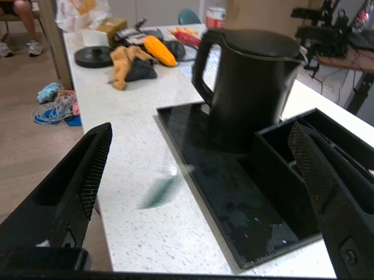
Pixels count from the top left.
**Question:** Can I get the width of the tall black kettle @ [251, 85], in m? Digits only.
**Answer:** 0.210

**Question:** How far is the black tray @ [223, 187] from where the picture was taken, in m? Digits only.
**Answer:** 0.431

